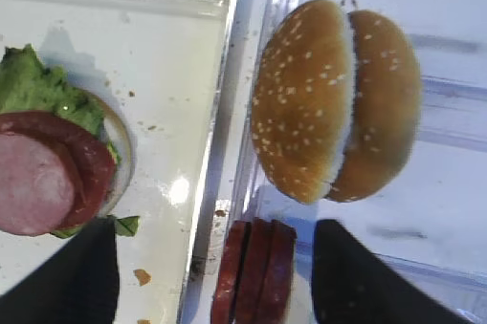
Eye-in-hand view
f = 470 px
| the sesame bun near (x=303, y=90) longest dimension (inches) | 3 |
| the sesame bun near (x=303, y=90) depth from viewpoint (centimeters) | 19 |
